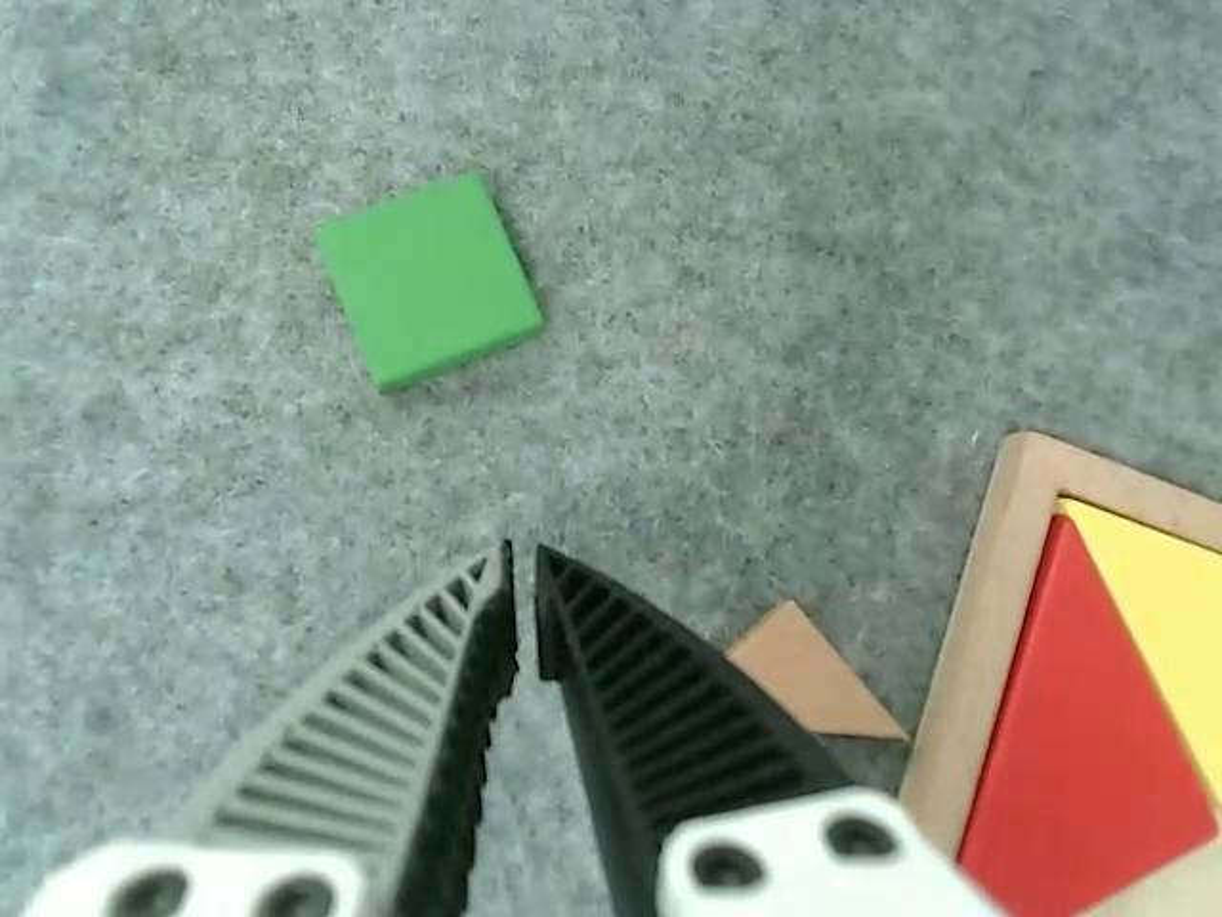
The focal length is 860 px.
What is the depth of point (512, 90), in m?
0.188
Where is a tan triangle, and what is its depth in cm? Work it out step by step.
Location: (812, 673)
Opposite edges: (755, 623), (862, 737)
Apparent size = √((862 − 755)² + (737 − 623)²) = 156 px
Actual size ≈ 3.0 cm
Distance = focal length × actual size ÷ apparent size = 860 × 3.0 ÷ 156 = 16.5 cm
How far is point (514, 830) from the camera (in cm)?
16.4
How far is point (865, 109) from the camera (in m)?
0.192
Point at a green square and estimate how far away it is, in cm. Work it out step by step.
Location: (424, 281)
Opposite edges: (345, 312), (513, 245)
Apparent size = √((513 − 345)² + (312 − 245)²) = 181 px
Actual size ≈ 3.6 cm
Distance = focal length × actual size ÷ apparent size = 860 × 3.6 ÷ 181 = 17.1 cm
